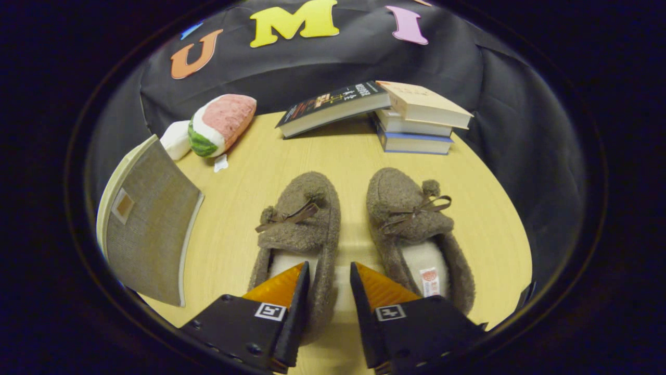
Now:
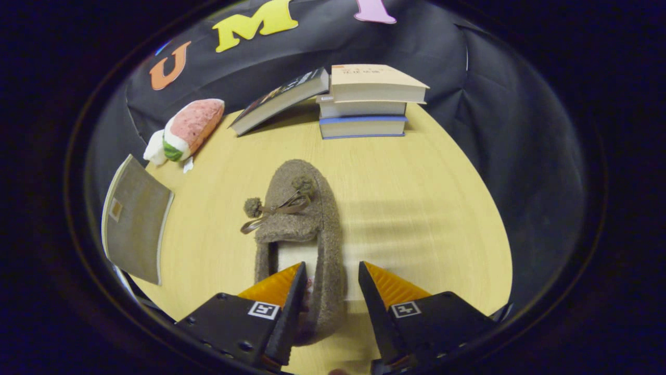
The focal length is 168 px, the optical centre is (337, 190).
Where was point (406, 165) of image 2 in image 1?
[457, 179]
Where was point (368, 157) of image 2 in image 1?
[430, 171]
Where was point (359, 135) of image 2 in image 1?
[414, 151]
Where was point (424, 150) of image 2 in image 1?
[464, 167]
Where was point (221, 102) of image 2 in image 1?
[254, 101]
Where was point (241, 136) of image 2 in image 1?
[289, 139]
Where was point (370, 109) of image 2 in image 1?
[427, 129]
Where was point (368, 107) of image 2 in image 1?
[426, 127]
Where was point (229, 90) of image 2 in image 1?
[258, 90]
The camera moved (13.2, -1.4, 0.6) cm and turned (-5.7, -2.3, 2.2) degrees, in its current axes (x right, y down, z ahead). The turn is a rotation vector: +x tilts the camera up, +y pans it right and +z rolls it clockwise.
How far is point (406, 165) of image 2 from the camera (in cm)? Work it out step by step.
Same point in image 1: (457, 179)
Lens distortion: too large to triangulate
Estimated depth ≈ 24.1 cm
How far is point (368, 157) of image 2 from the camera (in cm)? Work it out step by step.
Same point in image 1: (430, 171)
Lens distortion: too large to triangulate
Estimated depth ≈ 26.1 cm
